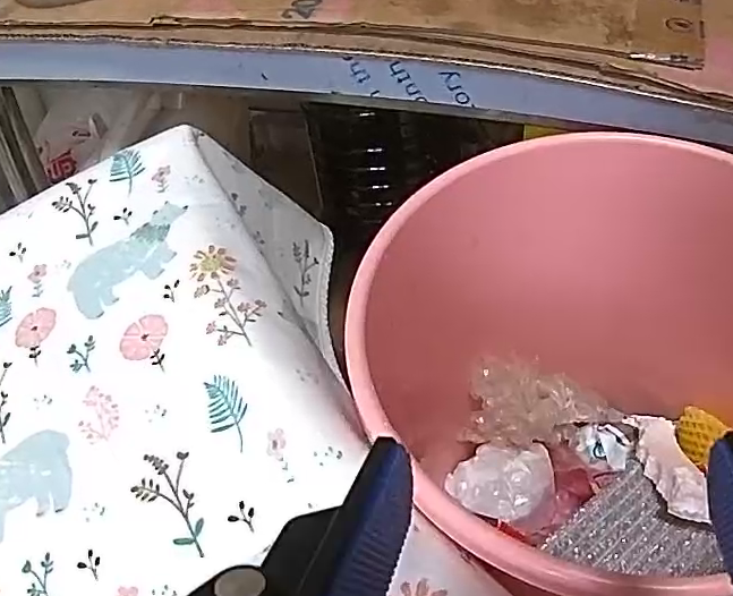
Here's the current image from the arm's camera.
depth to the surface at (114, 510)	23.4 cm.
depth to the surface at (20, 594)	21.5 cm.
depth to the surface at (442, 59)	35.4 cm.
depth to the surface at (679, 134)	33.5 cm.
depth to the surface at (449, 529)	20.0 cm.
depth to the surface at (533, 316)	37.1 cm.
